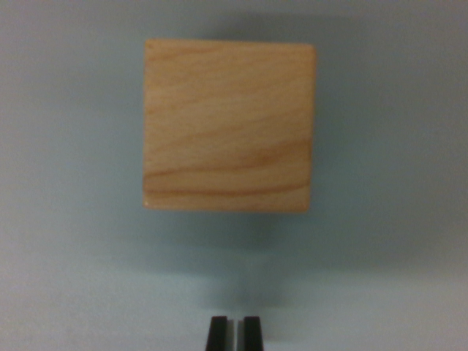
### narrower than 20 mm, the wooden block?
no

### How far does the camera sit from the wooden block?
118 mm

